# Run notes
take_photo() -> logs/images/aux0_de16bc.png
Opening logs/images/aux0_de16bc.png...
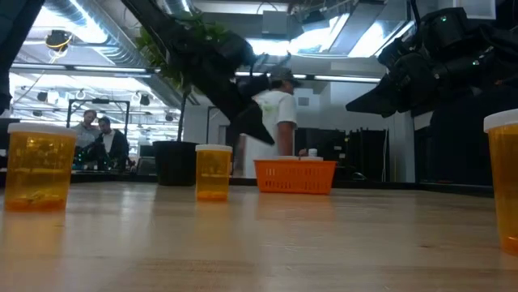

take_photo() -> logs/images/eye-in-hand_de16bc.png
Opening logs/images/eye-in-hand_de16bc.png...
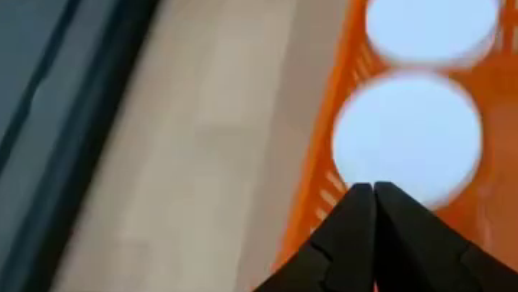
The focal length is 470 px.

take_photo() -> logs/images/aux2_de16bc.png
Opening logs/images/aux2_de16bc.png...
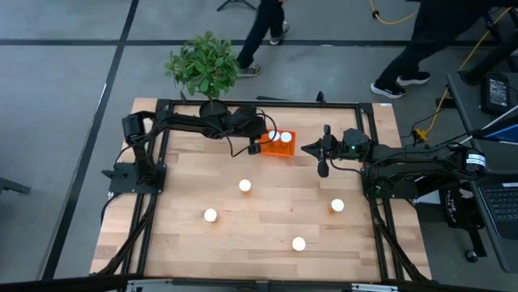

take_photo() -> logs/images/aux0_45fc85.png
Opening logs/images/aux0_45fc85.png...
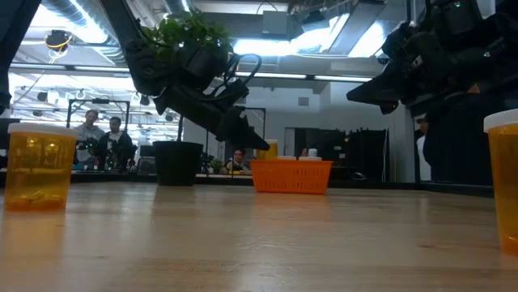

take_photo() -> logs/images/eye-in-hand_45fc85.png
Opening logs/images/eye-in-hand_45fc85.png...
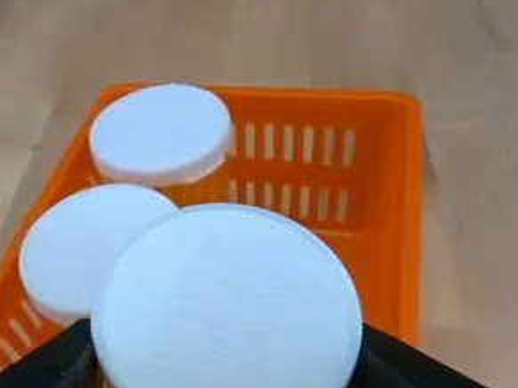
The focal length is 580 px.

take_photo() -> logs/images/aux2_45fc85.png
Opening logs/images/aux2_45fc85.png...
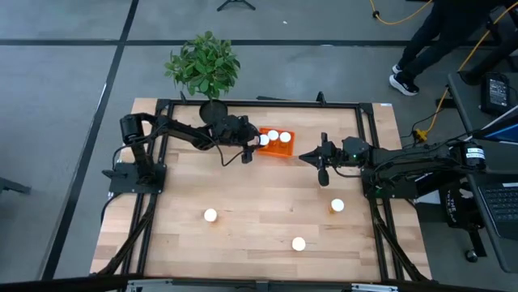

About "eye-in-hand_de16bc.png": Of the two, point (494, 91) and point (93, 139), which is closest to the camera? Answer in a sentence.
Of point (494, 91) and point (93, 139), nearest the camera position is point (494, 91).
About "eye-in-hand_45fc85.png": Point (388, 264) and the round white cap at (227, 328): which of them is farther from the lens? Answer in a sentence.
Comparing point (388, 264) with the round white cap at (227, 328), the object at greater depth is point (388, 264).
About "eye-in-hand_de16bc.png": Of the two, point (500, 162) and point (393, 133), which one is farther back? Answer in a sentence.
Measured from the camera, the farther of point (500, 162) and point (393, 133) is point (500, 162).
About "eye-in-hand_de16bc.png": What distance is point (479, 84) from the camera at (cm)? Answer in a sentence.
The distance from the camera to point (479, 84) is 20.1 cm.
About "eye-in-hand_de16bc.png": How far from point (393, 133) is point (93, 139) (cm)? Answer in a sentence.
The direct distance between point (93, 139) and point (393, 133) works out to 18.7 cm.
